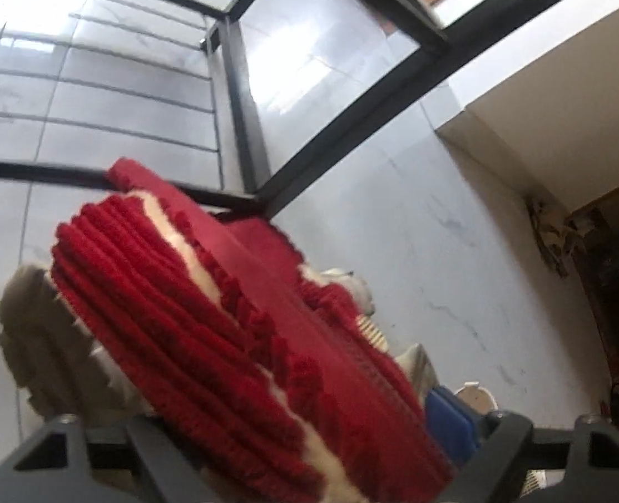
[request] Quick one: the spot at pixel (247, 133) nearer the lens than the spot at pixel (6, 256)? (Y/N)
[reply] N
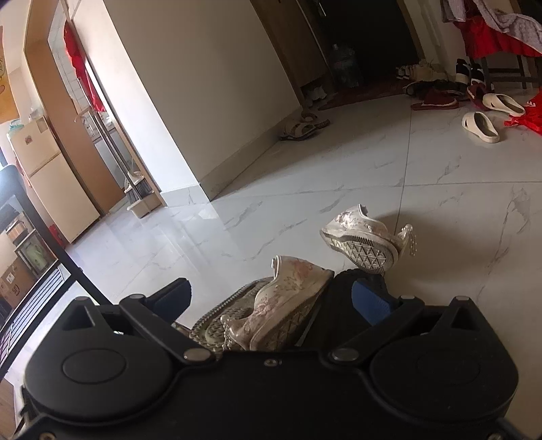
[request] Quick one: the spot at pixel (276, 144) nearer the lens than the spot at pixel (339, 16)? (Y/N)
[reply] Y
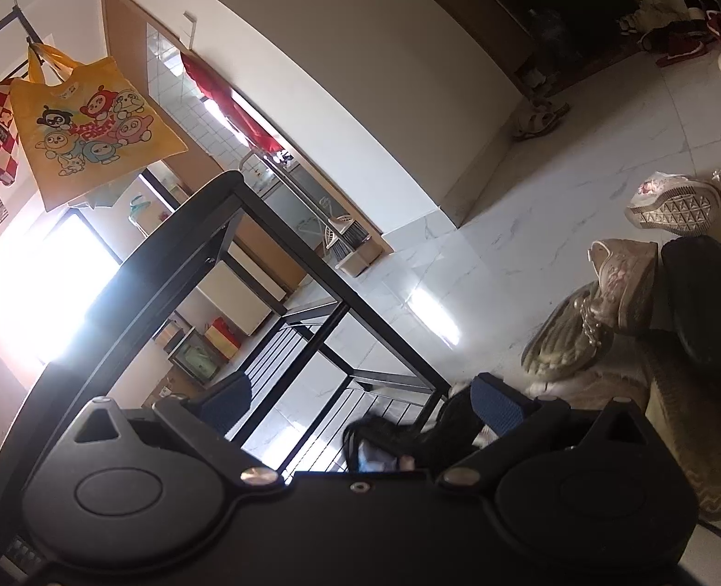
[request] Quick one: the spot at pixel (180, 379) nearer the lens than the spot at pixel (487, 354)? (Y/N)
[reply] N
